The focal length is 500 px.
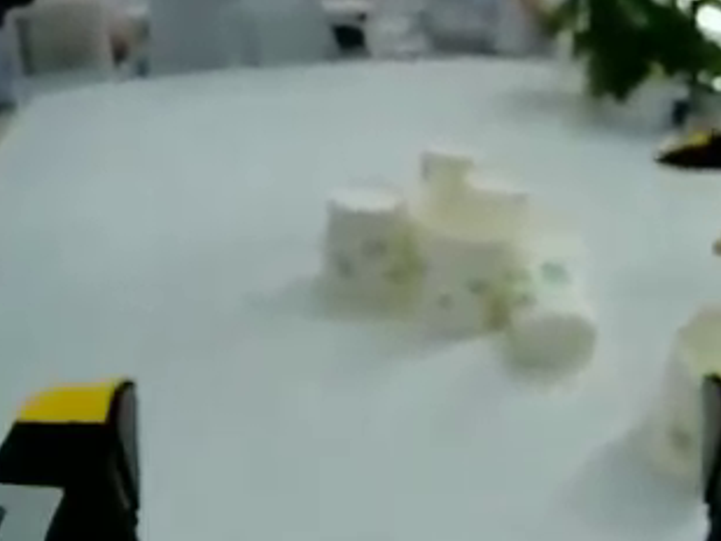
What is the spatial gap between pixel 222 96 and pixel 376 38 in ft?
6.82

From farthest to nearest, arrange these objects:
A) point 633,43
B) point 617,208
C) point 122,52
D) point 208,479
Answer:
1. point 122,52
2. point 633,43
3. point 617,208
4. point 208,479

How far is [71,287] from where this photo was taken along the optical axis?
0.36m

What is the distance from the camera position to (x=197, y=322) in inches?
13.64

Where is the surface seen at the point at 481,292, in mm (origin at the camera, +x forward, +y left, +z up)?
(325, -80, -16)

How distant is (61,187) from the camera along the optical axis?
0.51 m

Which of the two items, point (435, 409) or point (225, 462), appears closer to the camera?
point (225, 462)

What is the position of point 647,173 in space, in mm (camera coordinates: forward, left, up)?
(608, -403, 123)

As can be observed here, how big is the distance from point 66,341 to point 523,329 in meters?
0.31

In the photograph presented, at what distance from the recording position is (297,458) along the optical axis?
0.26 m

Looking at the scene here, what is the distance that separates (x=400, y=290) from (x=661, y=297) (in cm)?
22.9

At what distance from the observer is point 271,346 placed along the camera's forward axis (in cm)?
33.3

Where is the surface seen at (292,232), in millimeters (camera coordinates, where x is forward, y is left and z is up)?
(460, 63, 35)

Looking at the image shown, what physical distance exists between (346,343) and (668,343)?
9.44 inches

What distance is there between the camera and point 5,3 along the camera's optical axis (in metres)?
3.43

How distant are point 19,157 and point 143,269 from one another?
0.40 metres

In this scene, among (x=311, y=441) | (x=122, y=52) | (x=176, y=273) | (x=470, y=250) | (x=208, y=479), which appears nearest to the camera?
(x=208, y=479)

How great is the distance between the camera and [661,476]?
0.23 m

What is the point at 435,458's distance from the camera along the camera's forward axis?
0.26 m

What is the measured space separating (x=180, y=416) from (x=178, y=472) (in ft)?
0.13

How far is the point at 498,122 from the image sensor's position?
0.77 meters

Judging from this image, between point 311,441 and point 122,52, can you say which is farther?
point 122,52

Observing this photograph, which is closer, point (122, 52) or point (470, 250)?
point (470, 250)
